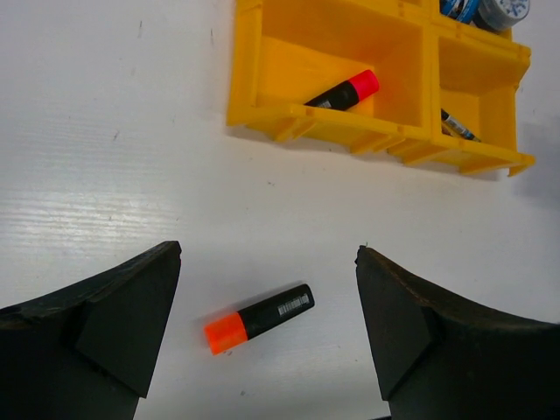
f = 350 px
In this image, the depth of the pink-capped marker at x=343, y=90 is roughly 0.353 m.
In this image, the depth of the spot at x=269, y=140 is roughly 0.339 m.
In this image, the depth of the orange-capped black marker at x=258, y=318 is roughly 0.305 m.
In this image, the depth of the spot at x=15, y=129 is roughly 0.266 m.
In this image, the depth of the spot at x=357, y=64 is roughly 0.383 m.
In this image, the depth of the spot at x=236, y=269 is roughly 0.317 m.
